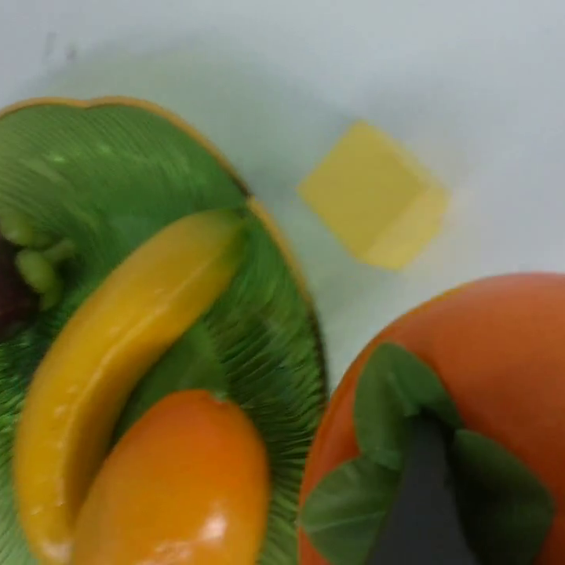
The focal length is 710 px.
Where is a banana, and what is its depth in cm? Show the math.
Location: (158, 291)
Edges: (20, 522), (198, 212)
Size in the image = √((198 − 20)² + (522 − 212)²) = 357 px
Real size ≈ 14.9 cm
Distance from the camera = focal length × real size ÷ size in the image = 710 × 14.9 ÷ 357 = 29.6 cm
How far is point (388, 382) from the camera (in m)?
0.107
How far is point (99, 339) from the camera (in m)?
0.281
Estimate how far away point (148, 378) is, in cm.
31.7
